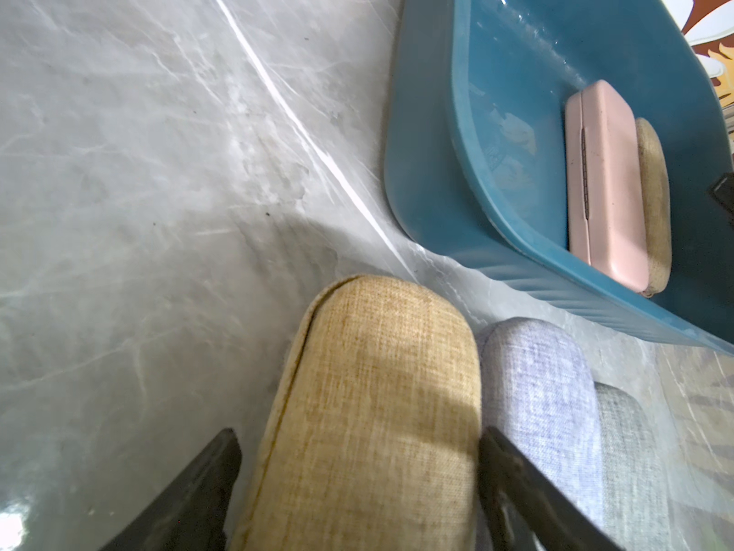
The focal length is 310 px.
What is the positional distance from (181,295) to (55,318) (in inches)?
1.43

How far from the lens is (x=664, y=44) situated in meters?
0.272

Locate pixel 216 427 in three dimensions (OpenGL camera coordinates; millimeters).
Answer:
(-58, -55, -118)

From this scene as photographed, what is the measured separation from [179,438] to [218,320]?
4.1cm

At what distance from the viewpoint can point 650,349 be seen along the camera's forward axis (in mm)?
327

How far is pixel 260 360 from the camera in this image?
12.9 centimetres

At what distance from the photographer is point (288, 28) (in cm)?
15.7

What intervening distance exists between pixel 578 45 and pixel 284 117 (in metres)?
0.283

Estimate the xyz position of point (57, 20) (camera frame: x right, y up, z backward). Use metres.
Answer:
(-0.113, 0.087, -0.108)

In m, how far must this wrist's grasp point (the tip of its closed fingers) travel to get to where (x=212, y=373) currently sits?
0.064

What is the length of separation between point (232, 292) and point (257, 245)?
22mm

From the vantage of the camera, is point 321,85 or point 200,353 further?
point 321,85

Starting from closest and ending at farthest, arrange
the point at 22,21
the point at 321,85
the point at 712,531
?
the point at 22,21
the point at 321,85
the point at 712,531

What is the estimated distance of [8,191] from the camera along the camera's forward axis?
96 millimetres

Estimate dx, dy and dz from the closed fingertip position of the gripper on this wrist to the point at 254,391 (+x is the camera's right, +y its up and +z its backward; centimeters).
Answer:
(-4.3, 0.5, -3.1)

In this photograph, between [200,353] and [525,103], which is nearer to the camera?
[200,353]

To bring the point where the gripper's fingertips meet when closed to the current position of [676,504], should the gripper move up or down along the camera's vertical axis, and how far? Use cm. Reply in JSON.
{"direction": "down", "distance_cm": 15.8}

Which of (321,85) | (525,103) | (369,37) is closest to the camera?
(321,85)

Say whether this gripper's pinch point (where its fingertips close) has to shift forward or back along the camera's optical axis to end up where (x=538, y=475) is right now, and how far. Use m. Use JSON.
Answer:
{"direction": "back", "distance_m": 0.020}

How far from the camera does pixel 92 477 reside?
0.098 metres

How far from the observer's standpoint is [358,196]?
0.542 ft

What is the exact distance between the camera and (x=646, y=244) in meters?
0.273

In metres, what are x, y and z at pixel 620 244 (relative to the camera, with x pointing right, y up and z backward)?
(0.192, 0.022, -0.241)

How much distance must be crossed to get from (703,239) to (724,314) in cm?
6.8

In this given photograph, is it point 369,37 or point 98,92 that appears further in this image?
point 369,37

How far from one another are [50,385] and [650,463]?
244mm

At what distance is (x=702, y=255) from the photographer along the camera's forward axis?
0.977ft
